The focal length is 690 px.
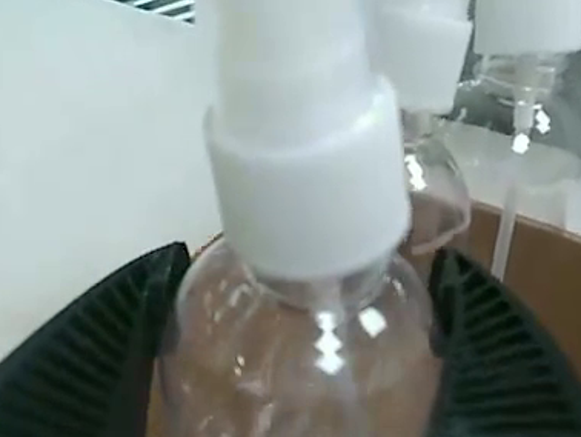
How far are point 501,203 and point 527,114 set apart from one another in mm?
22

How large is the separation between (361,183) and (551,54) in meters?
0.080

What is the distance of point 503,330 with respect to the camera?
0.354 ft

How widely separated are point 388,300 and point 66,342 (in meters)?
0.047

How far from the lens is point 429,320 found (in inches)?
4.35

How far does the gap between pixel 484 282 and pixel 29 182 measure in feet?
0.749

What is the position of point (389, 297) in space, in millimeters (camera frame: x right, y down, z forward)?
(15, 12, 107)

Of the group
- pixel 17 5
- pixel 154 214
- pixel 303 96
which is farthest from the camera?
pixel 17 5

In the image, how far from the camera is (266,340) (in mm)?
104

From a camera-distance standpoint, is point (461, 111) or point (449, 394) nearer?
point (449, 394)

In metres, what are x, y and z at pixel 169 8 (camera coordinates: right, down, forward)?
(-0.180, -0.313, 1.004)

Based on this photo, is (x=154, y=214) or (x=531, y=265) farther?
(x=154, y=214)

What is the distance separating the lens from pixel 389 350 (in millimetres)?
104

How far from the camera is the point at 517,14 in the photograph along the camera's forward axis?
147mm

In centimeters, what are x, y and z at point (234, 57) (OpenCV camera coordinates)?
(-0.7, -2.0, 8.6)

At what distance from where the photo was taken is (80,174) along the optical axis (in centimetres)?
30.4

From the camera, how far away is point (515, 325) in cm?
10.9

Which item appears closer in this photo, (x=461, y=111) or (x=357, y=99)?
(x=357, y=99)

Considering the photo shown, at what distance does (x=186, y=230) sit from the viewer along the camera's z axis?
0.281m

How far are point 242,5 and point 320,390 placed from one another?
0.055m

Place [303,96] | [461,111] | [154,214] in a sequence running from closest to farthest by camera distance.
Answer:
[303,96] < [461,111] < [154,214]

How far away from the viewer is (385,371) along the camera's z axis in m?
0.103

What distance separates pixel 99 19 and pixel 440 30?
40.0 centimetres
